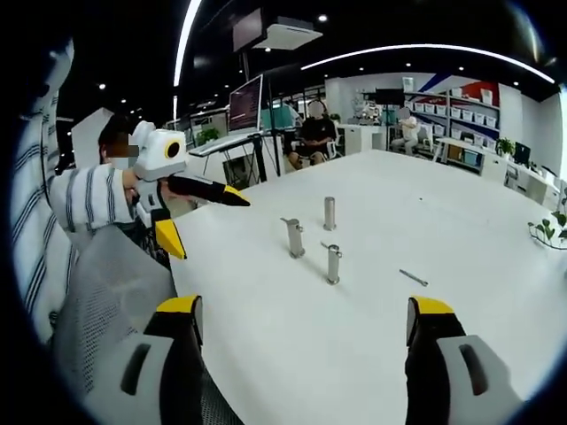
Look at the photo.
Please determine how far apart the point at [327, 129] and the loose cotter pin at [414, 277] are. [cm] Say it as you would aloud.
two hundred fifty-nine centimetres
Need to know the nearer one: the point at [327, 129] or the pins at [334, 264].
the pins at [334, 264]
Out of the point at [401, 155] and the point at [405, 281], which is closer in?
the point at [405, 281]
Tell me which of the point at [135, 245] and the point at [369, 343] sits nearer to the lens.
the point at [369, 343]
How far do you reckon the point at [401, 155] is from the pins at [334, 264] in cm? Say it as you would aloud.
ninety-eight centimetres
Checking: how far is the loose cotter pin at [414, 277] from my camera right now in cm? Say it as you would aloud.
twenty-three centimetres
What's the depth to the point at [288, 169] in cm? Say it as you would aloud.
two hundred sixty centimetres
